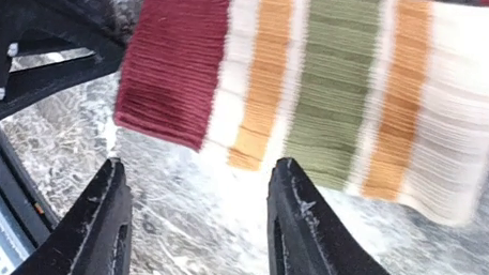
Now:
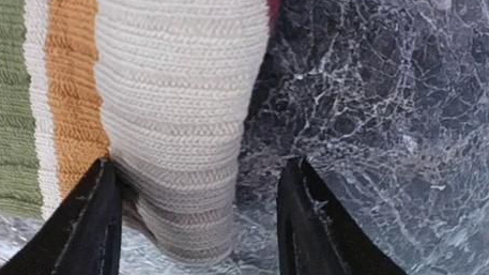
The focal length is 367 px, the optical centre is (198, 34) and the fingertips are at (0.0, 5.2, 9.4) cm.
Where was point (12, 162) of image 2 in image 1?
[338, 147]
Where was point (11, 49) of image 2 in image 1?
[361, 70]
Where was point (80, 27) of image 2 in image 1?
[415, 61]
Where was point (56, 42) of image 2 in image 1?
[395, 68]
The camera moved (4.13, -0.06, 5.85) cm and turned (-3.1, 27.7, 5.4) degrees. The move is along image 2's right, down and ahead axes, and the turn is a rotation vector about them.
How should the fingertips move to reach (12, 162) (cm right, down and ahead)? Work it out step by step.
Match in image 1: (338, 147)
Lens distortion: too large to triangulate
Estimated depth ≈ 9.1 cm
Right of the camera ≈ -5.3 cm
Down from the camera ≈ 3.6 cm
Offset = (right, down, depth) − fingertips = (-5.3, 3.6, 9.1) − (0.0, 5.2, 9.4) = (-5.3, -1.6, -0.3) cm
Between the fingers? no
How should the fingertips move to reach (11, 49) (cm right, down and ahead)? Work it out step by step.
Match in image 1: (361, 70)
Lens distortion: too large to triangulate
Estimated depth ≈ 9.0 cm
Right of the camera ≈ -5.0 cm
Down from the camera ≈ 0.4 cm
Offset = (right, down, depth) − fingertips = (-5.0, 0.4, 9.0) − (0.0, 5.2, 9.4) = (-5.0, -4.8, -0.4) cm
Between the fingers? no
